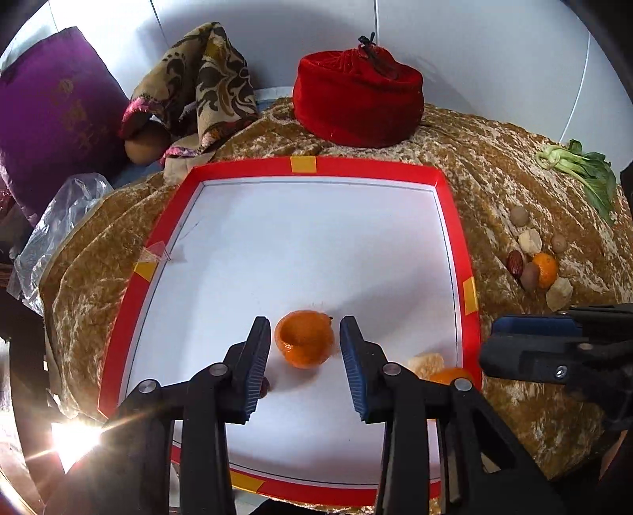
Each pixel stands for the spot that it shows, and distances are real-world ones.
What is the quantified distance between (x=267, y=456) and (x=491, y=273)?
227mm

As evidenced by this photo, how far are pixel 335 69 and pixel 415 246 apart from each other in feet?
0.720

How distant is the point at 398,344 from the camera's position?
0.151m

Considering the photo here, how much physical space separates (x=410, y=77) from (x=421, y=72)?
10.9 centimetres

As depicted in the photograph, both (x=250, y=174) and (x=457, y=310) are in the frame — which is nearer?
(x=457, y=310)

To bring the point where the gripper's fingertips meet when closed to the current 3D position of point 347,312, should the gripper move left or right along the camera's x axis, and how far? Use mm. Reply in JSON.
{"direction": "right", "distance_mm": 30}

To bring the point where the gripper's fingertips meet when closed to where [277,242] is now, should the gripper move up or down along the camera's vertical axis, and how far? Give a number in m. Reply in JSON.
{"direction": "up", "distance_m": 0.050}

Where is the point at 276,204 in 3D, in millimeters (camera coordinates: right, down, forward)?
(-27, -54, 227)

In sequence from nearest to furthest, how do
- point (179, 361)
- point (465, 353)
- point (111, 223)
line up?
point (465, 353) < point (179, 361) < point (111, 223)

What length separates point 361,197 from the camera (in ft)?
0.724

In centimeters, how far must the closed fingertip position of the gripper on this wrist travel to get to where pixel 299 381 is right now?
4.7

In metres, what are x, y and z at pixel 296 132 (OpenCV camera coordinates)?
(-0.012, -0.166, 0.286)

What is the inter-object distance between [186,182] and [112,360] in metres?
0.190

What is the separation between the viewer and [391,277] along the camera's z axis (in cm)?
17.7

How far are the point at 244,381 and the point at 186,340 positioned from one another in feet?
0.377

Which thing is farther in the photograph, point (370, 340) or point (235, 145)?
point (235, 145)

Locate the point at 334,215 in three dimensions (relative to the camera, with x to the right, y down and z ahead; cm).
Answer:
(2.6, -4.0, 21.3)

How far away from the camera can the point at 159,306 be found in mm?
184

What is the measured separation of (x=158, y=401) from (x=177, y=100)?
34.2cm

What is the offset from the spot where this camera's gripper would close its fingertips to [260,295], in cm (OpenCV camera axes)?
(-3.4, -0.9, 5.0)

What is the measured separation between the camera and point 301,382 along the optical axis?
145 millimetres

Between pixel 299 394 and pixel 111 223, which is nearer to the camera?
pixel 299 394

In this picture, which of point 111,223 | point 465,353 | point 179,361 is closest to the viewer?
point 465,353

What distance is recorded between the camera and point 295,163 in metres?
0.225

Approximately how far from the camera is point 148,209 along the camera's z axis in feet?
0.752

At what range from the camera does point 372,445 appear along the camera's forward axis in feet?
0.389

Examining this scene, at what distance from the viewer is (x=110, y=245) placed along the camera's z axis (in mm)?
205
